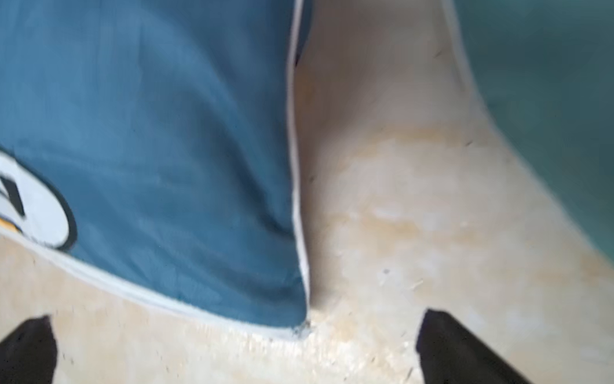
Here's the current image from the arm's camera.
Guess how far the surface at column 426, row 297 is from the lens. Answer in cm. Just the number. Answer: 24.3
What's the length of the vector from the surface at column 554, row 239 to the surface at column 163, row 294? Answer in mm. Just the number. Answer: 202
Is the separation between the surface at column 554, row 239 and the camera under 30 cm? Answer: yes
